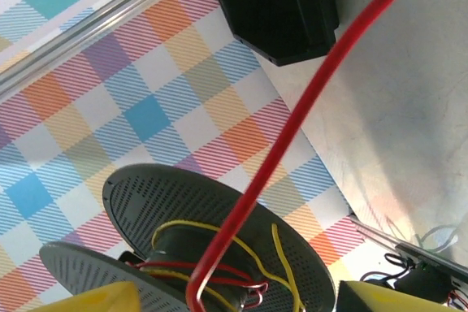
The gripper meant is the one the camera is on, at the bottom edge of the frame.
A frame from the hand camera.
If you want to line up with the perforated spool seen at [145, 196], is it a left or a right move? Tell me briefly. Left, no doubt.
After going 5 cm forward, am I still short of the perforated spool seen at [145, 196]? Yes.
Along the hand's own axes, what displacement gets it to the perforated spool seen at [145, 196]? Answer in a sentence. Go 6.3 cm left, 3.8 cm down and 12.6 cm forward.
